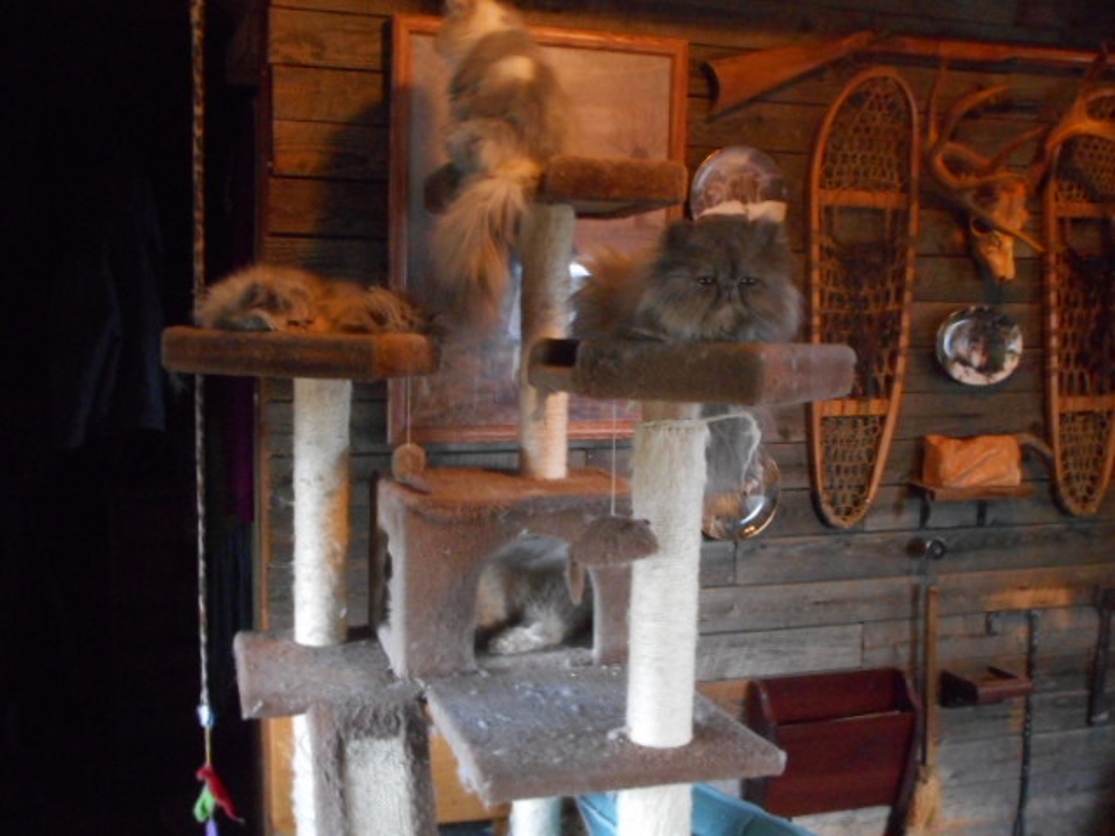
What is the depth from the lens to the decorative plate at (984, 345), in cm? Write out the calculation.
Edges: (934, 345), (1023, 345)
Physical size across the view ≈ 19.1 cm
Size in the image = 1023 - 934 = 89 px
Focal length ≈ 1260 px
Depth = focal length * physical size / size in the image = 1260 * 19.1 / 89 = 270.4 cm
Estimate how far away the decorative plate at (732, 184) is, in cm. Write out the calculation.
Edges: (691, 183), (785, 183)
Physical size across the view ≈ 18.8 cm
Size in the image = 785 - 691 = 94 px
Depth = focal length * physical size / size in the image = 1260 * 18.8 / 94 = 252.0 cm
